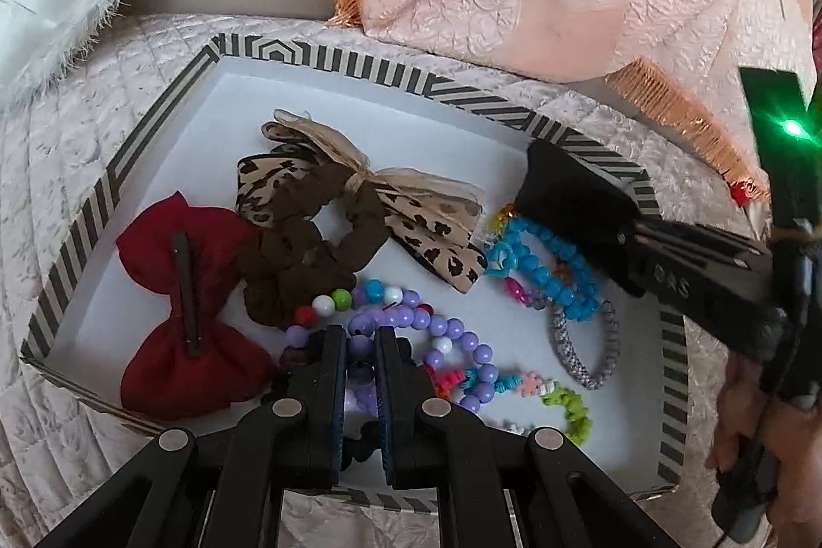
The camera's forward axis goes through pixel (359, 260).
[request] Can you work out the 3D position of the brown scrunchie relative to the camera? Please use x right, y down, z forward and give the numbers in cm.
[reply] (-2.9, 0.4, 15.1)
